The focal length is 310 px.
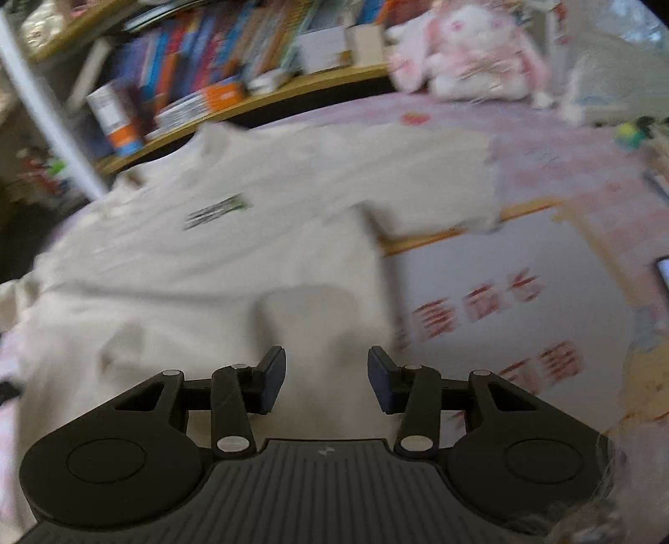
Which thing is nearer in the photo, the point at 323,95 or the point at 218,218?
the point at 218,218

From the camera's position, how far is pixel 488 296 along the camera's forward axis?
0.195 meters

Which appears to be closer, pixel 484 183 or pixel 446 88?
pixel 484 183

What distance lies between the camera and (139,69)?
0.380m

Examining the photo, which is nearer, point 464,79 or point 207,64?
point 464,79

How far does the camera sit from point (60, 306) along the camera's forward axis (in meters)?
0.319

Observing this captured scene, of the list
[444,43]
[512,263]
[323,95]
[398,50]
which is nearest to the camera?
[512,263]

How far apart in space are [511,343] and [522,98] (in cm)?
39.8

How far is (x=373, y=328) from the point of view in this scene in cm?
20.3

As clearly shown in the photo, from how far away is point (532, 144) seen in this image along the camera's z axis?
0.923 ft

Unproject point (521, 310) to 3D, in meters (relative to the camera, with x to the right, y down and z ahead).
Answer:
(0.134, 0.021, 0.184)

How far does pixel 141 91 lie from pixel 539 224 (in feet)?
2.039

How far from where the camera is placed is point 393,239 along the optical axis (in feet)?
0.795

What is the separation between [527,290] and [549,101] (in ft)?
1.148

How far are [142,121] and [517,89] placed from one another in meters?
0.630

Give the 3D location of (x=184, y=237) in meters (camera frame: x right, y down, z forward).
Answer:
(-0.155, -0.047, 0.314)

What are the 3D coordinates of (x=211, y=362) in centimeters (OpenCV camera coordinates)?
(-8.6, 6.1, 21.6)

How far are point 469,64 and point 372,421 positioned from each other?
434mm

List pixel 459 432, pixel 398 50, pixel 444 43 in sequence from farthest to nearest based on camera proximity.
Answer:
pixel 398 50 > pixel 444 43 > pixel 459 432

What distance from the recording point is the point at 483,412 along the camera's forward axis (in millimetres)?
64

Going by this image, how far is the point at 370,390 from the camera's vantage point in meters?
0.180

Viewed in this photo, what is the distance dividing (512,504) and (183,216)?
383 millimetres

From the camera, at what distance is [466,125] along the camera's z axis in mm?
326
